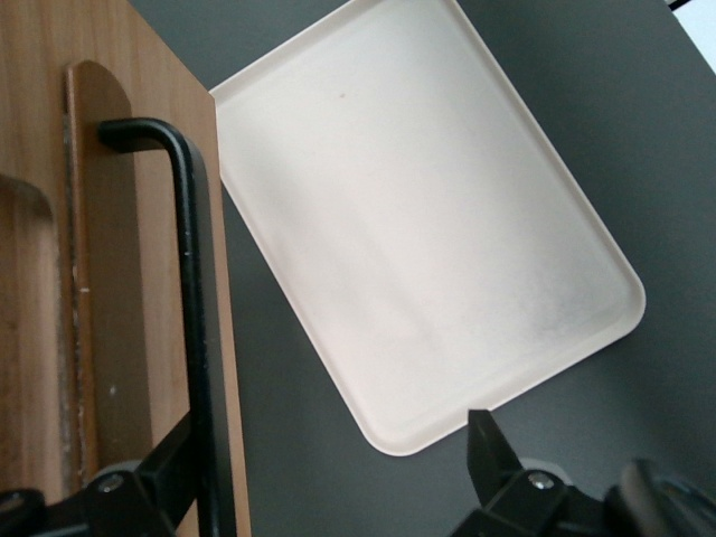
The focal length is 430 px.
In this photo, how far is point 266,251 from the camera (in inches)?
16.09

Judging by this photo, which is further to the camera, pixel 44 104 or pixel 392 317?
pixel 392 317

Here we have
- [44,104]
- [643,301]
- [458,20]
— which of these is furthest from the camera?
[458,20]

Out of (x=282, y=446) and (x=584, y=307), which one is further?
(x=282, y=446)

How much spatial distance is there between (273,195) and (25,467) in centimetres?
31.1

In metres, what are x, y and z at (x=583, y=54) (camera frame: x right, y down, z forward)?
(0.199, -0.194, 0.385)

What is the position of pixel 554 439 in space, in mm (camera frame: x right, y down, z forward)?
(166, 148, 372)

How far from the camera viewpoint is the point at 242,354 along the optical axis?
16.13 inches

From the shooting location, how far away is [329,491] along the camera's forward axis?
394 millimetres

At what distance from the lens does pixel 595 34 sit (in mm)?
385

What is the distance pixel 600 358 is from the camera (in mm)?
372

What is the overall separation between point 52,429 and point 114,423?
17 millimetres

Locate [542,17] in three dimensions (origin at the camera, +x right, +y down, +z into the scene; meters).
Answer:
(0.164, -0.231, 0.391)

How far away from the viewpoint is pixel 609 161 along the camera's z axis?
37.9 centimetres

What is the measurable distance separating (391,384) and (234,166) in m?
0.254

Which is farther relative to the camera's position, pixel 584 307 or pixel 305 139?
pixel 305 139

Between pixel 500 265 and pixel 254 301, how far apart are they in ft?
0.754

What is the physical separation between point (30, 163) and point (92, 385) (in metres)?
0.068

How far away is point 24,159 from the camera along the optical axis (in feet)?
0.408

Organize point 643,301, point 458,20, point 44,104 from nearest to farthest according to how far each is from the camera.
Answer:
1. point 44,104
2. point 643,301
3. point 458,20

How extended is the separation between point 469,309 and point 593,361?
4.54 inches

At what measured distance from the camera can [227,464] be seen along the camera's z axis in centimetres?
13.0

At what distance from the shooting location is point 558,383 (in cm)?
37.4
